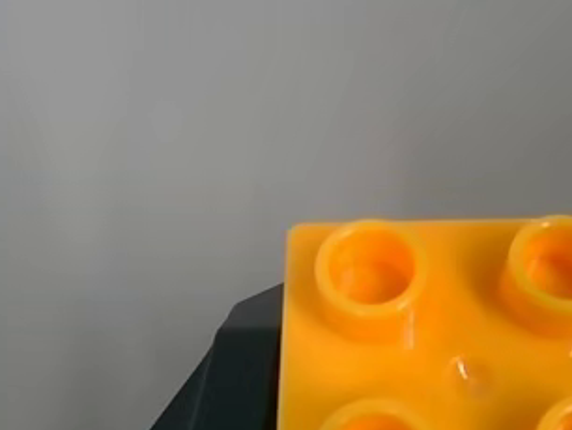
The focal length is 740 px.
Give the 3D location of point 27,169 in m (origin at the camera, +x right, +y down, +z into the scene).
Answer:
(-0.043, -0.008, 0.128)

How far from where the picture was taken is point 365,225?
2.74 inches

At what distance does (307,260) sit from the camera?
7.1 centimetres

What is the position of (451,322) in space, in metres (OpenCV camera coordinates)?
(0.015, 0.010, 0.067)

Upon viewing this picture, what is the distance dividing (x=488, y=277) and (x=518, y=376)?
0.033 ft

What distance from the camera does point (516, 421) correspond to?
0.06m

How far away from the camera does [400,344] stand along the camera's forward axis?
0.217ft

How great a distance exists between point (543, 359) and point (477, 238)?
0.01 meters

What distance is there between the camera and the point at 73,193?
12.5 centimetres

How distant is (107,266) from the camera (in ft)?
0.38

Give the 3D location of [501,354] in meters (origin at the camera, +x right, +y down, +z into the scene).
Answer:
(0.020, 0.013, 0.064)

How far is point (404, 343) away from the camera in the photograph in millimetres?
66

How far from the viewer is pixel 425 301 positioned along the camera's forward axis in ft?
0.22

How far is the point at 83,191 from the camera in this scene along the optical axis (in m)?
0.12

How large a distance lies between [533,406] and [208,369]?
0.03 metres
